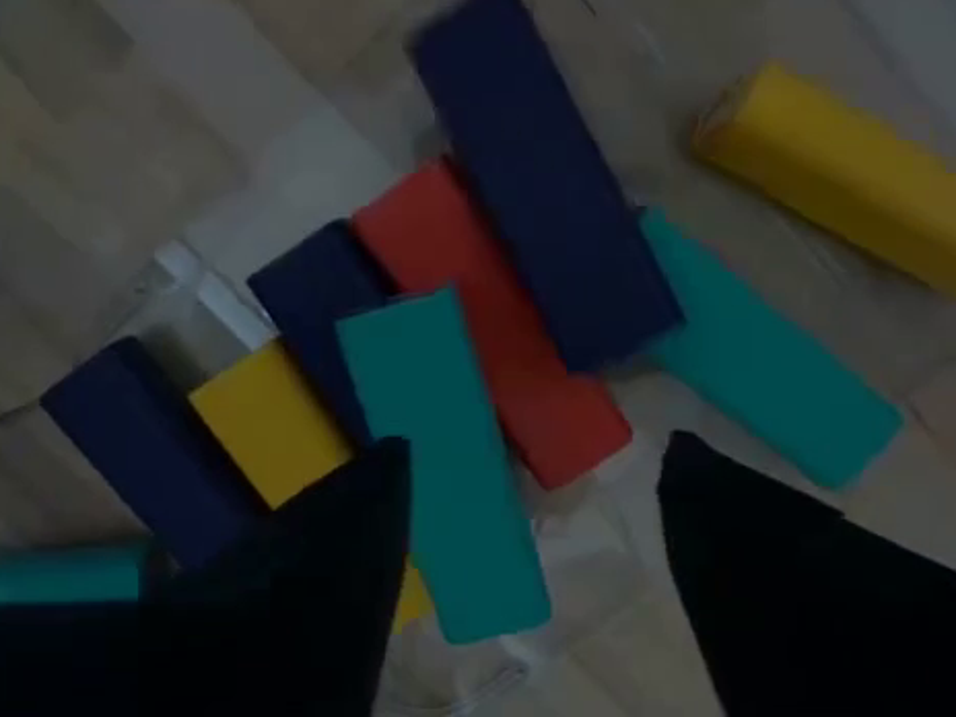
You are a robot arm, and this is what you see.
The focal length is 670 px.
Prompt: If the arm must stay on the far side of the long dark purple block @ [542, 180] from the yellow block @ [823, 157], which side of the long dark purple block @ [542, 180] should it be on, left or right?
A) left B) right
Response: A) left

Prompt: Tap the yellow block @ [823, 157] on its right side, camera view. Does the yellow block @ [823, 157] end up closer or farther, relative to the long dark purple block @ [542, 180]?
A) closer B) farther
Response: A) closer

